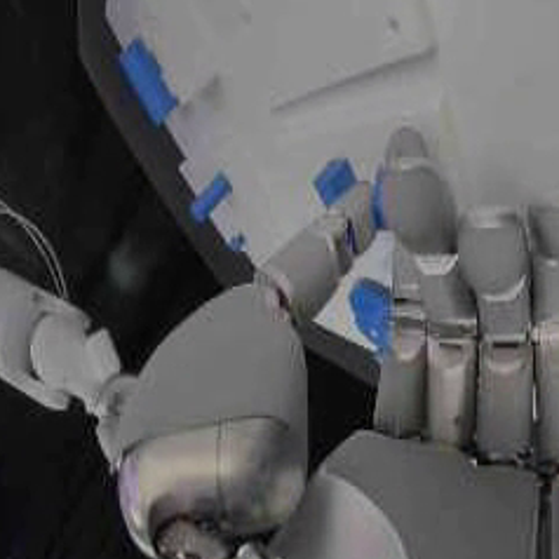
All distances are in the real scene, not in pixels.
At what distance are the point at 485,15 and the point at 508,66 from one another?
0.052 ft

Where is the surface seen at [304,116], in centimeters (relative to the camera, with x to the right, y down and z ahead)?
(1.1, -7.0, 16.3)

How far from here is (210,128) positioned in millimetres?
259

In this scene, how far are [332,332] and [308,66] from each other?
1.024ft

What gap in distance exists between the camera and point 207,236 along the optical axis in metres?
0.56

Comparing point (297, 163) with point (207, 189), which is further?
point (207, 189)

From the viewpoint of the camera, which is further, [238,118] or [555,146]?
[238,118]

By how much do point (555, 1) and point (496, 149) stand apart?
0.05 meters

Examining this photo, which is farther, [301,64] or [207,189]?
[207,189]

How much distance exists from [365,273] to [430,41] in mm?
154

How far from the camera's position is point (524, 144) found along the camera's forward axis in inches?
3.29

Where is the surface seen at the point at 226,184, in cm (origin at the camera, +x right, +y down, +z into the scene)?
(-4.7, -6.4, 27.0)

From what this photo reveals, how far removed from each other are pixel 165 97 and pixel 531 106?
25.9 cm

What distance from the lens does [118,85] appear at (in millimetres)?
441

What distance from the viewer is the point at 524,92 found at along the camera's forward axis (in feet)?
0.24

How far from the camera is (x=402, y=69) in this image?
10.4 centimetres

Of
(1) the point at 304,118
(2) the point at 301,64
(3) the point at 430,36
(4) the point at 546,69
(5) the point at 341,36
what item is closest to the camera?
(4) the point at 546,69

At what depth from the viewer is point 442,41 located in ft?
0.28

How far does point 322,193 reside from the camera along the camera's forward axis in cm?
15.0

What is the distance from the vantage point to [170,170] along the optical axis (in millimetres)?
496

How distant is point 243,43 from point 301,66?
0.04 metres

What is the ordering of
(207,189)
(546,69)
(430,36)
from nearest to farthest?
(546,69)
(430,36)
(207,189)

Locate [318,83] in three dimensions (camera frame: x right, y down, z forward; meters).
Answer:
(0.014, -0.070, 0.131)
